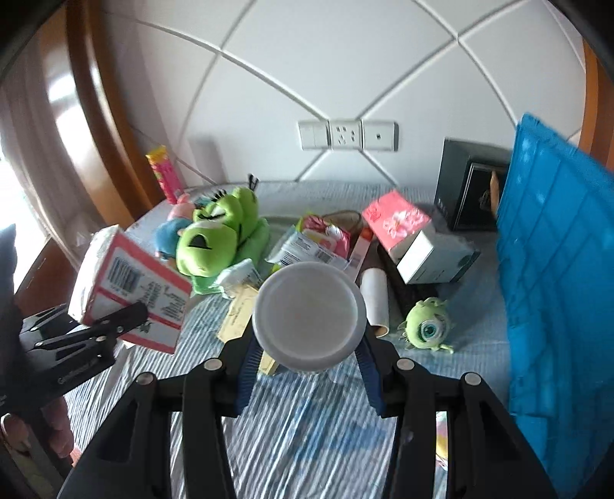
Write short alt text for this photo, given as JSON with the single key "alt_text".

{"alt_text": "Robot gripper holding a round white object above a bed scattered with plush toys, boxes and packets"}

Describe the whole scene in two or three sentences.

Black robot grippers reach over a bed covered with assorted items, including green plush toys, boxes and colourful packets. A round white object is held between the jaws in front, while another gripper on the left is at a red and white package. Behind the bed is a pale headboard with a diamond pattern, and something bright blue stands on the right.

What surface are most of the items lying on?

They are lying on a bed with a striped grey sheet.

What depth does the camera see the spot at pixel (271,221) at? I need it in centimeters. A rough figure will do.

Approximately 55 centimetres

